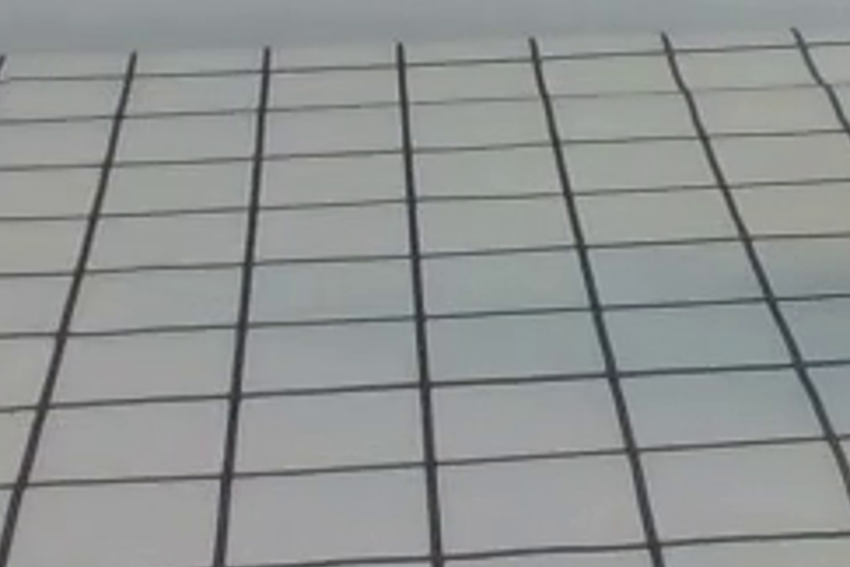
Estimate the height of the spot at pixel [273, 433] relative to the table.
approx. 0.0cm
